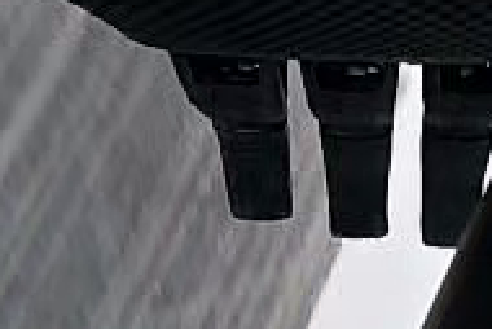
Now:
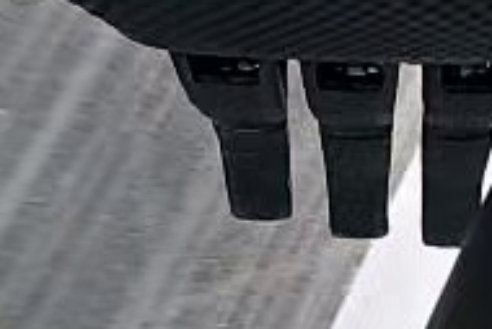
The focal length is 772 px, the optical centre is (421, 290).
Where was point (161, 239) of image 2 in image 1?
[121, 265]
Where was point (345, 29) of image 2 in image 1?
on the gripper
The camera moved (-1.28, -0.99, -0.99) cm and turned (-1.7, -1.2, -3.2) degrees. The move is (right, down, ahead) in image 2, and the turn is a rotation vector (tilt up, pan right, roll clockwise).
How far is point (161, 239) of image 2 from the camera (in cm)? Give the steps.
In image 1: (121, 265)
Lens distortion: small
With the camera's turn undone = (121, 265) rotated by (1.7, 1.2, 3.2) degrees = (141, 226)
Disparity in x = 141 - 161 = -20 px
Pixels from centre = 141 - 421 = -280 px
Depth = (focal length · move right - pixels from centre · move ahead) / disparity = (772 · (-1.28) - (-280) · (-0.99)) / (-20) = (-988.16 - 277.2) / (-20) = -1265.36 / (-20) = 63.3 cm
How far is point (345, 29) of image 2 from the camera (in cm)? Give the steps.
In image 1: it moves with the camera, so can't triangulate
Depth by eye ≈ 8.2 cm
